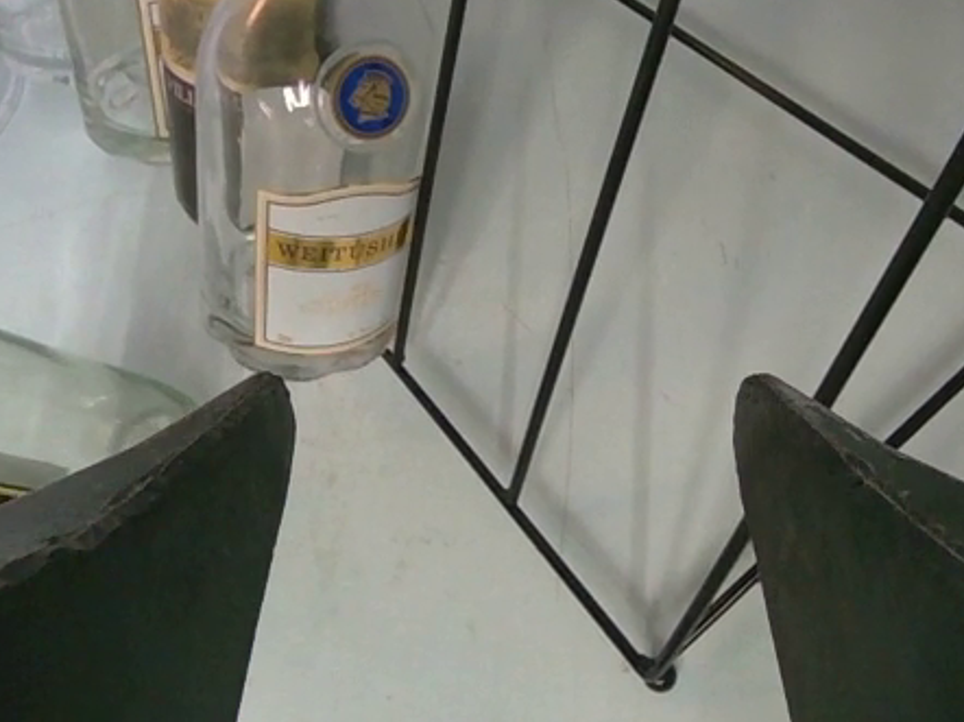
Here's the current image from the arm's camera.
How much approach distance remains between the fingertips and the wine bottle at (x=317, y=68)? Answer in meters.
0.171 meters from the fingertips.
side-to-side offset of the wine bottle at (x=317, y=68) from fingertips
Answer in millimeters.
Something like 64 millimeters to the left.
